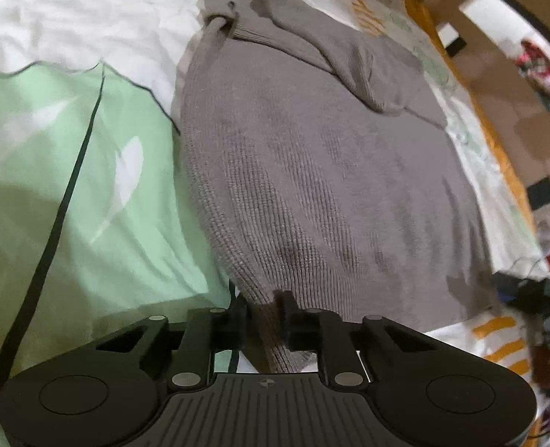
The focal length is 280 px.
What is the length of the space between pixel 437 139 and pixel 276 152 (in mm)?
314

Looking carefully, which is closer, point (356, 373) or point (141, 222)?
point (356, 373)

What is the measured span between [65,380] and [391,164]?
28.4 cm

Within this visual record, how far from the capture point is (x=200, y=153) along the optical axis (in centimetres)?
15.0

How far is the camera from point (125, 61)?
15.9 centimetres

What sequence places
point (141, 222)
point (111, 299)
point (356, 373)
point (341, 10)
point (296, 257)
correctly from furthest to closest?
point (341, 10) → point (296, 257) → point (141, 222) → point (111, 299) → point (356, 373)

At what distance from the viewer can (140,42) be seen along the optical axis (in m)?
0.176

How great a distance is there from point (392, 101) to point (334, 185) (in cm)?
20.3

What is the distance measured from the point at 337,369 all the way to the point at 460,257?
0.897 ft

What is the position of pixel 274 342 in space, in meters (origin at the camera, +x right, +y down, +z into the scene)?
(0.000, 0.057, 0.123)

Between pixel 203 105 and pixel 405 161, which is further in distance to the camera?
pixel 405 161

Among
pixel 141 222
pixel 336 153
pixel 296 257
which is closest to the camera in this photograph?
pixel 141 222

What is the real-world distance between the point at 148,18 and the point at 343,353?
1.005 ft

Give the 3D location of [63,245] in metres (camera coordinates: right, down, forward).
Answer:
(-0.090, 0.008, 0.091)

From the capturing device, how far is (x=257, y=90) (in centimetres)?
20.3

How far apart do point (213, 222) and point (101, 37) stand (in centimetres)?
19.7

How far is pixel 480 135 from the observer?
0.548 metres

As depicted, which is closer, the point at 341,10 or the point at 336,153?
the point at 336,153

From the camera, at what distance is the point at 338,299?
0.160 m

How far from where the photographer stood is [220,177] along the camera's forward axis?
0.150 meters

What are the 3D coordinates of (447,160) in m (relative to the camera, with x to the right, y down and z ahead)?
(0.254, -0.095, 0.341)

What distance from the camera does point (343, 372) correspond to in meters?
0.062

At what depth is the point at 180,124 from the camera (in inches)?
6.07
